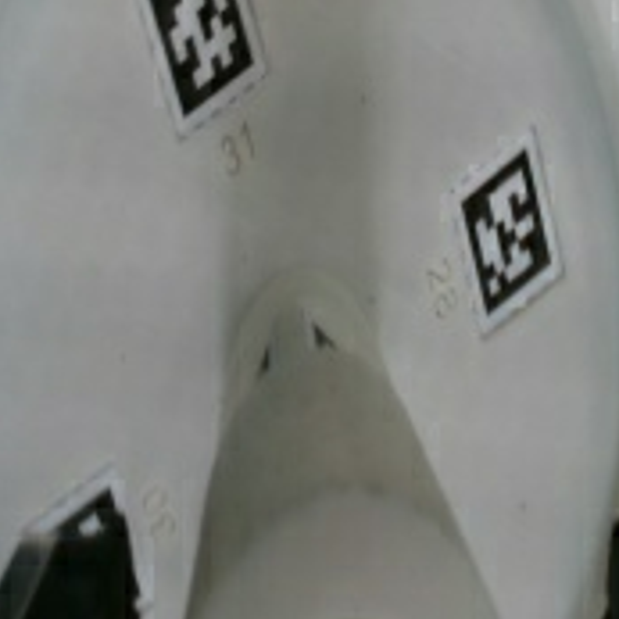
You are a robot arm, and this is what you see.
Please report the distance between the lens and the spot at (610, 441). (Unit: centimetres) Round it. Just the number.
17
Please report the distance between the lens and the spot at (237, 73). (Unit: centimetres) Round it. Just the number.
15
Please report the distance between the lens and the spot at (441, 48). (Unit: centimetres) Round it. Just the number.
15
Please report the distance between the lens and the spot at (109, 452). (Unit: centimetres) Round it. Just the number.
16
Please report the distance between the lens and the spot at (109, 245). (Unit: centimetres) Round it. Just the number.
15
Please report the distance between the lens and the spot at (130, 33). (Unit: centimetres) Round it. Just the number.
14
